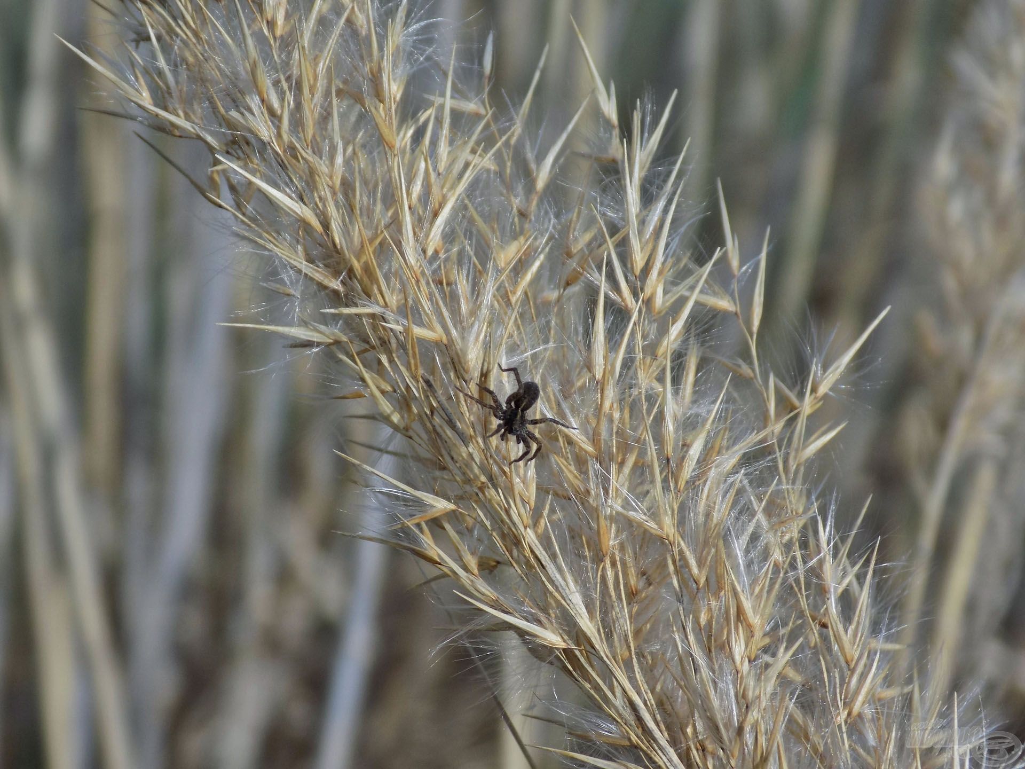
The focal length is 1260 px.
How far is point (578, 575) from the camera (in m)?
0.163
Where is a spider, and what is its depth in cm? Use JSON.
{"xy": [517, 413], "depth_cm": 16.8}
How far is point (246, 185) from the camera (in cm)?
16.6
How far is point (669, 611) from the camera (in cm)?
16.6
